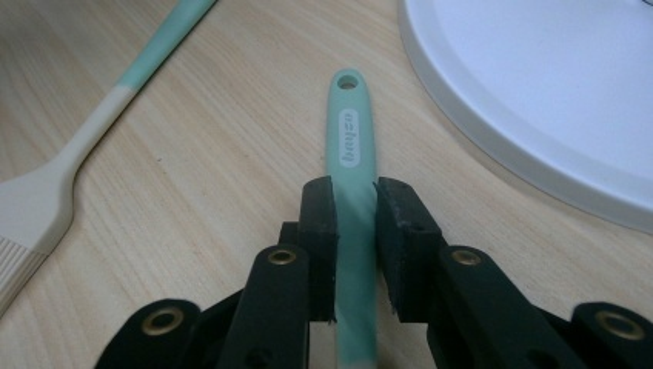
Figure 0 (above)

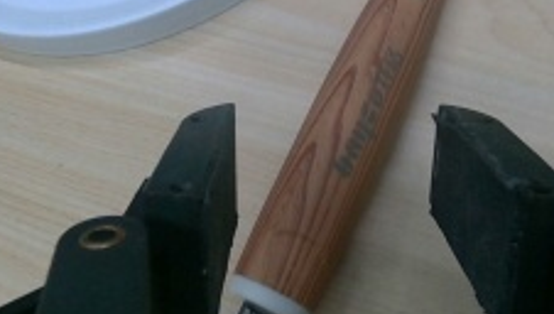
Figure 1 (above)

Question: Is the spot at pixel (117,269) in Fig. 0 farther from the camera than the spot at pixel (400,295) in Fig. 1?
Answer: No.

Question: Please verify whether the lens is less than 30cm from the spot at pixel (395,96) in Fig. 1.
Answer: Yes.

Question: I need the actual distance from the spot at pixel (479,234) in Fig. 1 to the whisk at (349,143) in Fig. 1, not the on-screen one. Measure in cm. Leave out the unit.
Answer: 5

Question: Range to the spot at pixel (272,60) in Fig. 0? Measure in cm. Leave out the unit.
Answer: 15

